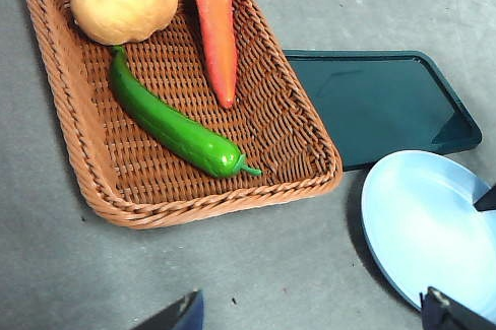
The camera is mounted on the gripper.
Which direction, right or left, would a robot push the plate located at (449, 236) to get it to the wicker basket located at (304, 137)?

Left

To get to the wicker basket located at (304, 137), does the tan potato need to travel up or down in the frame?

Down

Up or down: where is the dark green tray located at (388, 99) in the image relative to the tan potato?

Down

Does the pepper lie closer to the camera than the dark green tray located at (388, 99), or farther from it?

Closer

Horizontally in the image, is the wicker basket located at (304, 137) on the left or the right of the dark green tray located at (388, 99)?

Left

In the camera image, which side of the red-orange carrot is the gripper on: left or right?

Right

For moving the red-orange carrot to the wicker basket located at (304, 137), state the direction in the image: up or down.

Down

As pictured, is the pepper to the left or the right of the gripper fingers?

Left

